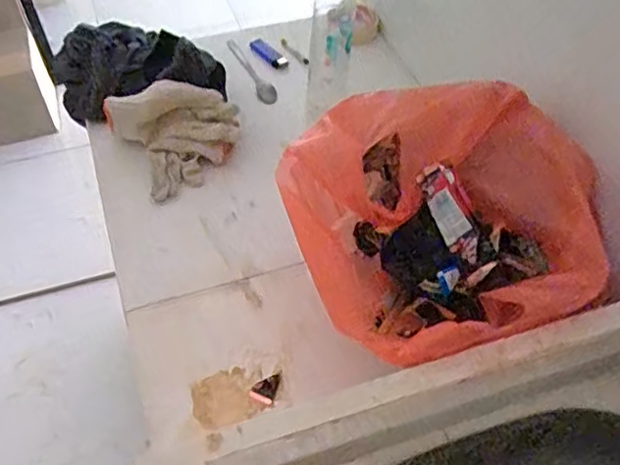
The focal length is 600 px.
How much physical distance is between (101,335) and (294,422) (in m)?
1.089

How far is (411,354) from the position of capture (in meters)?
0.489

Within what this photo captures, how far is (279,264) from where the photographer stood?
0.703m

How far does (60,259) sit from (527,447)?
173.0 cm

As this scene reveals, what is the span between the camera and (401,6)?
3.395 feet

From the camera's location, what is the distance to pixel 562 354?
49.6cm

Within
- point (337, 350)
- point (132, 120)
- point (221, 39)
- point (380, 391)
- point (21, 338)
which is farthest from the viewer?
point (21, 338)

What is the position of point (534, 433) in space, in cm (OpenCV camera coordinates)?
(18.1, 16.2, 49.0)

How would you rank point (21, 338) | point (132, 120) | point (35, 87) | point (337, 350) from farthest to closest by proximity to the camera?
1. point (35, 87)
2. point (21, 338)
3. point (132, 120)
4. point (337, 350)

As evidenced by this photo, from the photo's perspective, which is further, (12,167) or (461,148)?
(12,167)

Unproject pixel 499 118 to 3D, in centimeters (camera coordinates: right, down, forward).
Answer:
(19.0, -11.4, 60.6)

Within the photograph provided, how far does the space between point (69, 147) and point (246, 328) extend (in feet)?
4.288

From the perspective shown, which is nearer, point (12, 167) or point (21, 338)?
point (21, 338)

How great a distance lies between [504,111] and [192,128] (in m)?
0.386

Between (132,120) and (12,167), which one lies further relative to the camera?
(12,167)

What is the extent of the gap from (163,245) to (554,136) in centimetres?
47.7

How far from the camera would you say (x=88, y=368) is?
1392 mm

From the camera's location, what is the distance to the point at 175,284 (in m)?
0.752

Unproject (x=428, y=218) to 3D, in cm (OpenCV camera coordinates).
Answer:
(10.9, -1.3, 55.7)

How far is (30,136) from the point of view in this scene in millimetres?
1813

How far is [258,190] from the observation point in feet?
2.434

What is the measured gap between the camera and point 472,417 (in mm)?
466

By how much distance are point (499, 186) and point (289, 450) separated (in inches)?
13.19
